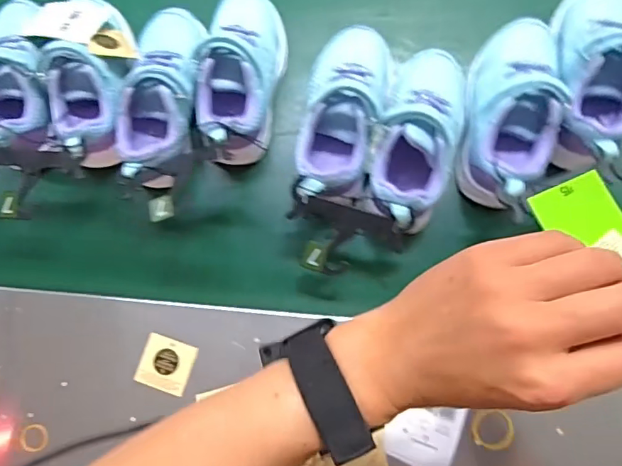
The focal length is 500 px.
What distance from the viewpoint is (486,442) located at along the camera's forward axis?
406 millimetres

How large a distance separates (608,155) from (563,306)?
27.9cm

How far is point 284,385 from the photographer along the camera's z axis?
236mm

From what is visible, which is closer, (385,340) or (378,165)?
(385,340)

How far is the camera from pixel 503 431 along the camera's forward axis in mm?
405

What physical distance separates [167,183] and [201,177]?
3.54 inches

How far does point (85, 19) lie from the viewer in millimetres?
462

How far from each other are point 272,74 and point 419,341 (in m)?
0.334

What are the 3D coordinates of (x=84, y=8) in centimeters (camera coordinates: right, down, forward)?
(-21.4, -21.1, 47.4)

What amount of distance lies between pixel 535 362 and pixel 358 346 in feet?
0.255

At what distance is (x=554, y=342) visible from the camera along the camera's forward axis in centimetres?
19.1

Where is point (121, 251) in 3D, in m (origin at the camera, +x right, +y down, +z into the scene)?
(-0.191, 0.019, 0.486)

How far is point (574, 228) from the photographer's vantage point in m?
0.258

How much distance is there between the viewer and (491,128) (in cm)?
43.5

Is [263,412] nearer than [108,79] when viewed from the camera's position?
Yes

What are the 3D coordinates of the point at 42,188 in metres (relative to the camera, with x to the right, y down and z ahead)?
(-0.243, -0.040, 0.437)

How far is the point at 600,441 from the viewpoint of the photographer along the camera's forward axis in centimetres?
50.5

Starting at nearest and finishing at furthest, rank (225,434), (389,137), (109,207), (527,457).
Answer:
(225,434) < (389,137) < (109,207) < (527,457)

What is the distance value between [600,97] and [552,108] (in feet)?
0.220

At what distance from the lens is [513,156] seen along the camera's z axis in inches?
18.35

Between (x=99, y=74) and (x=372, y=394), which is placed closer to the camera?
(x=372, y=394)

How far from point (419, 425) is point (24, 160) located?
1.357 feet

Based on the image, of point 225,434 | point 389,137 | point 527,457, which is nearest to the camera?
point 225,434
